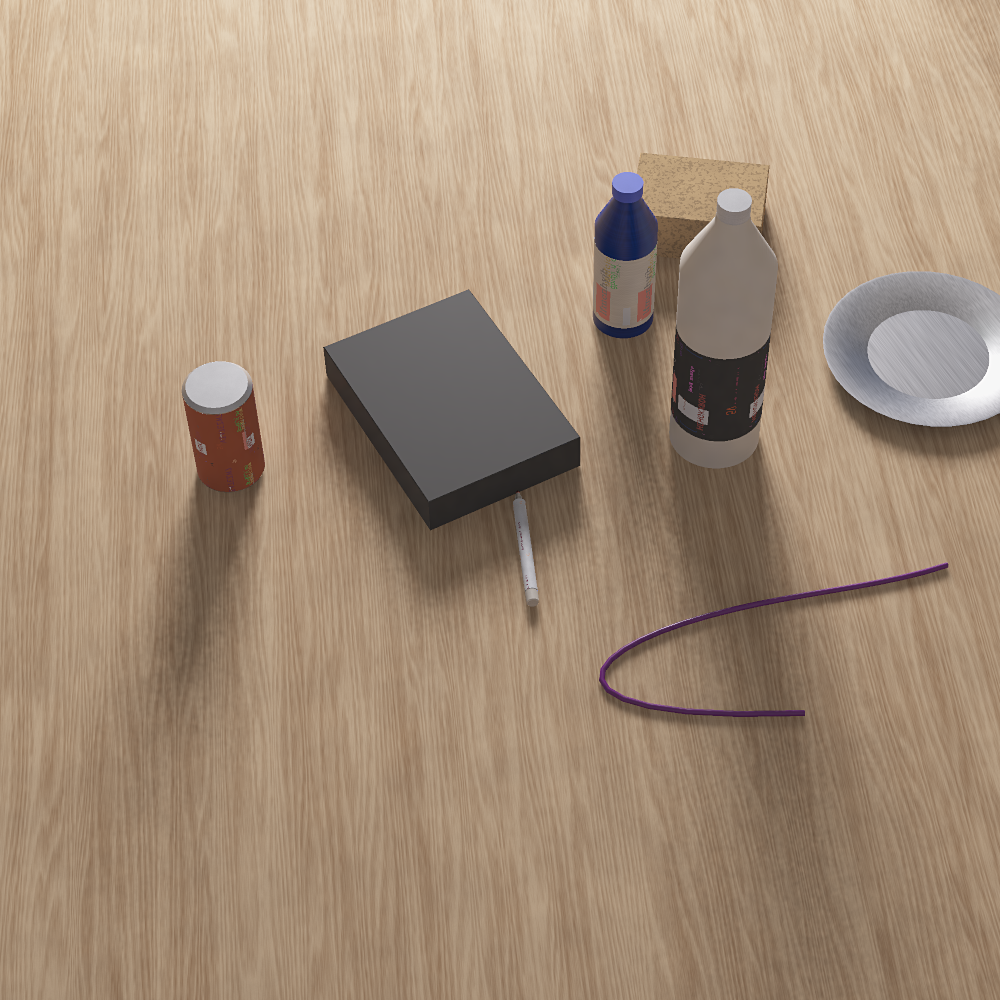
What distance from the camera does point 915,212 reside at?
234.3cm

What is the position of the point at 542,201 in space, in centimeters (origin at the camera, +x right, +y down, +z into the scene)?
(4.6, -32.2, 236.5)

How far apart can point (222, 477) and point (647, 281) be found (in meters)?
0.464

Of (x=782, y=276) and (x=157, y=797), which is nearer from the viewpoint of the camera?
(x=157, y=797)

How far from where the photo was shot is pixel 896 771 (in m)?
1.904

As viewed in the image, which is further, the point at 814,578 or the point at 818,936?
the point at 814,578

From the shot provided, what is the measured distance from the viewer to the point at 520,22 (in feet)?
8.386

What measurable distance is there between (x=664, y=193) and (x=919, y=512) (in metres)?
0.449

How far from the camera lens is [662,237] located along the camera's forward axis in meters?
2.285

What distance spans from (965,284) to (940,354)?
0.095m

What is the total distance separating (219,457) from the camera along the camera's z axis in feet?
6.792

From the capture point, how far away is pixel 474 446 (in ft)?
6.857

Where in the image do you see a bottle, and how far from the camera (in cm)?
(722, 337), 198.2 cm

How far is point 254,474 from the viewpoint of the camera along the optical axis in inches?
83.02

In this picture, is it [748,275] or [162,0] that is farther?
[162,0]

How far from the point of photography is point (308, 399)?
2190 millimetres

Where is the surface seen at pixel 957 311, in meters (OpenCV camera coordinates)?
(0.467, -0.192, 2.241)

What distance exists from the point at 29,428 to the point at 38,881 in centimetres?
51.3
